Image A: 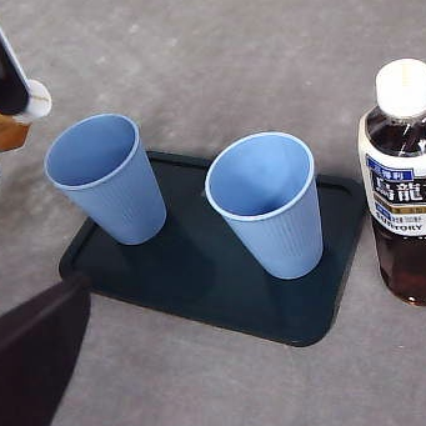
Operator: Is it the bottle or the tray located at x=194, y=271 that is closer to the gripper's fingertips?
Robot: the bottle
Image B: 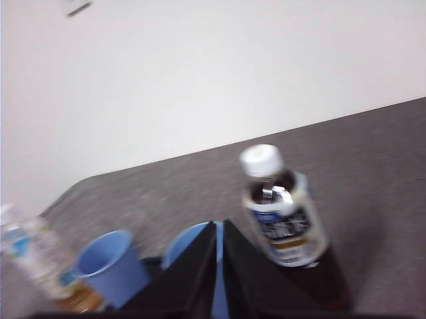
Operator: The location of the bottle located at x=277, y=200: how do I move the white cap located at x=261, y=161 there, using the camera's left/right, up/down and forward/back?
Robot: right by 1.4 cm, down by 3.4 cm, forward by 0.0 cm
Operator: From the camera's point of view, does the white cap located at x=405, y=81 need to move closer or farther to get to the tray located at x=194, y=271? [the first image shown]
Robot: farther
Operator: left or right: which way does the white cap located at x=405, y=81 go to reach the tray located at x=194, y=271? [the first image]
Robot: left
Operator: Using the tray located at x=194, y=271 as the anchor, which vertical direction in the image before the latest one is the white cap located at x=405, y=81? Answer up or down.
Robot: up
